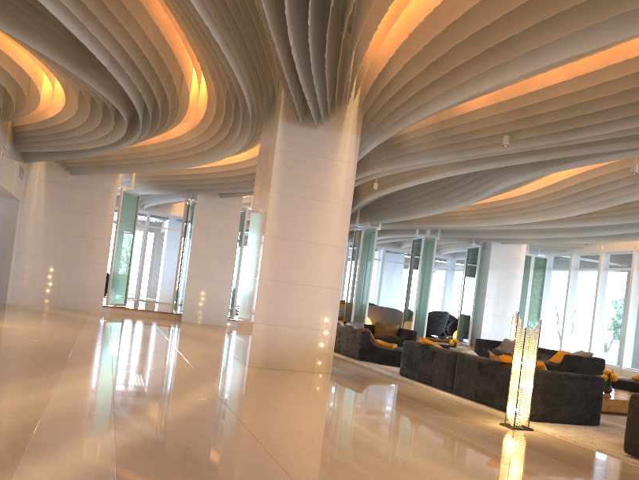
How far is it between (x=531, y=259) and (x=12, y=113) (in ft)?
52.8

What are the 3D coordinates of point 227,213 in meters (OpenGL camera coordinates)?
(-2.55, 0.73, -19.51)

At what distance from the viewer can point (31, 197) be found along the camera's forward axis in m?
18.4

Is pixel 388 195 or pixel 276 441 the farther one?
pixel 388 195

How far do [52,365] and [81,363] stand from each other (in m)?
0.46

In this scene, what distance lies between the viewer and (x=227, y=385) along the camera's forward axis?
7637mm

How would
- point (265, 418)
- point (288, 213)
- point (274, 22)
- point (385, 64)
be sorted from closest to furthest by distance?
point (265, 418) < point (274, 22) < point (385, 64) < point (288, 213)

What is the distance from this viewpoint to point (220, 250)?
19399mm

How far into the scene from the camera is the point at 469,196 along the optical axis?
48.3ft

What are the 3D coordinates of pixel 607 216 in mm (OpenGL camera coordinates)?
(6358, 517, -15386)

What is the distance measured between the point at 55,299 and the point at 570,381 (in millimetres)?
14435

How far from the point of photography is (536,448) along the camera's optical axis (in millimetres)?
6020

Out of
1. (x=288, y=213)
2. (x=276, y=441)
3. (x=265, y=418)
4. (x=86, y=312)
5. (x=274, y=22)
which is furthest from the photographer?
(x=86, y=312)

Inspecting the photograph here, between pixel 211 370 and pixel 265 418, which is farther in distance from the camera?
pixel 211 370

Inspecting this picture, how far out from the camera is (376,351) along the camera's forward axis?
1286 centimetres

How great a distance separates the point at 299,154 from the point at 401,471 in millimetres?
6331

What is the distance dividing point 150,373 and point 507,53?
508 cm

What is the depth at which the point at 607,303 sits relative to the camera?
66.3ft

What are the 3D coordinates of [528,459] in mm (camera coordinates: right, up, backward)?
(1677, -1763, -5480)

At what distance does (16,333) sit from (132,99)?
395 cm

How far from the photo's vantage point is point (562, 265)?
2256cm

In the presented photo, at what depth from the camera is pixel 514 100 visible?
919 centimetres

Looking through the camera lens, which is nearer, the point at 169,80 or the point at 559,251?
the point at 169,80
